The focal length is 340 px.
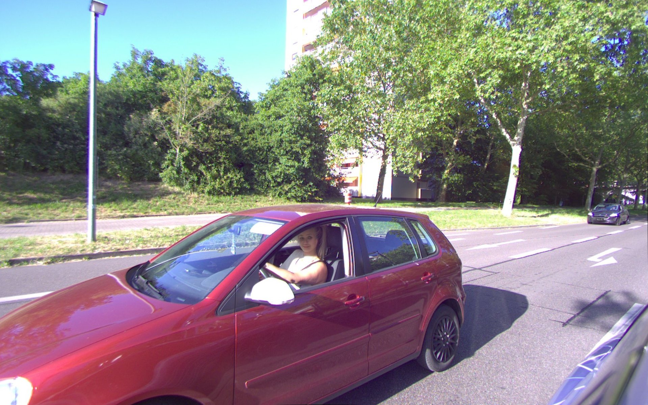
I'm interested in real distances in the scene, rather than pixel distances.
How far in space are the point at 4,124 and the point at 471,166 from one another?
134ft

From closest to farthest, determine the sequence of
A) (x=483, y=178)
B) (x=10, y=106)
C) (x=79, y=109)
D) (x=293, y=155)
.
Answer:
1. (x=10, y=106)
2. (x=79, y=109)
3. (x=293, y=155)
4. (x=483, y=178)

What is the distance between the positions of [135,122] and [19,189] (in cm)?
632

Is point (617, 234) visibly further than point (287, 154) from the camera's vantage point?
No

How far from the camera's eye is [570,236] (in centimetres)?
1435

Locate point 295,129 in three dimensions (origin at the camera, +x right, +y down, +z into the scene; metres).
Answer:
(-1.65, -4.58, 22.95)

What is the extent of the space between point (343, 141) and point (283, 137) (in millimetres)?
4079

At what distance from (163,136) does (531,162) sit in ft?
138

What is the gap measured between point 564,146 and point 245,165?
39.9 m

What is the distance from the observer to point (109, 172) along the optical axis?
60.5 feet

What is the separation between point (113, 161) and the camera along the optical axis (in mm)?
18195

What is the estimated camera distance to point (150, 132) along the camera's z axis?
64.2 feet

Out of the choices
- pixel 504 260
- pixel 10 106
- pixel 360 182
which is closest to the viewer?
pixel 504 260

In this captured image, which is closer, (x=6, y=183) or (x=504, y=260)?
(x=504, y=260)

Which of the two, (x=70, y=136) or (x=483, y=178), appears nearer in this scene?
(x=70, y=136)

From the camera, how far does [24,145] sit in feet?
55.0

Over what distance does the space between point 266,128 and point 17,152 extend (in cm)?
1341

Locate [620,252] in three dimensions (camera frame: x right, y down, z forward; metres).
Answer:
(8.99, 1.55, 10.01)

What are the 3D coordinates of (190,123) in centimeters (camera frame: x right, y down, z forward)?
(-783, -442, 2030)

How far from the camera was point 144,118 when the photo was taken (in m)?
20.4

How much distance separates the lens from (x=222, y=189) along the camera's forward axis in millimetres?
19834

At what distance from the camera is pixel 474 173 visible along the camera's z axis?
3912 cm

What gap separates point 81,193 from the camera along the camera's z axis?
16288mm
